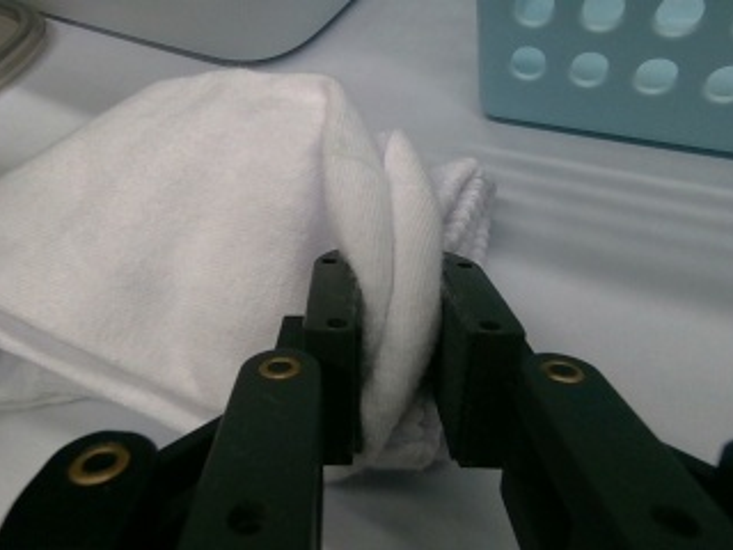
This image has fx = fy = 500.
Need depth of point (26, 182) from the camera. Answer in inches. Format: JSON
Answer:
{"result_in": 4.1}
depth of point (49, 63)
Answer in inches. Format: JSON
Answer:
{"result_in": 8.6}
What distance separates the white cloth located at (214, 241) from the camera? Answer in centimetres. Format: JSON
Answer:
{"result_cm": 9.8}
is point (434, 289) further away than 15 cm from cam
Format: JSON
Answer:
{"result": false}
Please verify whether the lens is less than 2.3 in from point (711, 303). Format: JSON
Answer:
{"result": false}
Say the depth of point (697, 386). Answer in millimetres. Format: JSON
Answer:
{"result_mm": 102}
